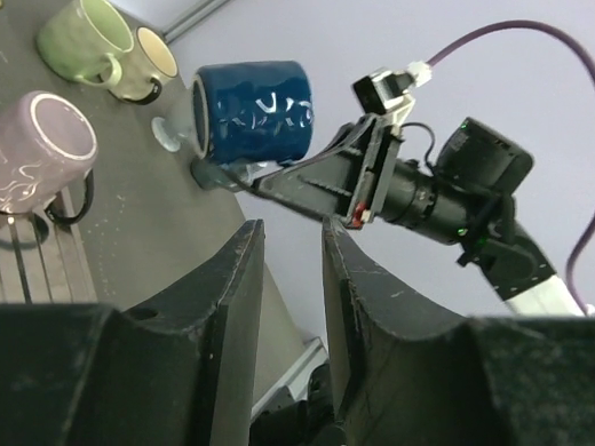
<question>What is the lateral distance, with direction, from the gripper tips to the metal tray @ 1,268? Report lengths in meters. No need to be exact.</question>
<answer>Left by 0.25 m.</answer>
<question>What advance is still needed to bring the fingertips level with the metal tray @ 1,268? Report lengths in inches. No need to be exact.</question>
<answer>4 in.</answer>
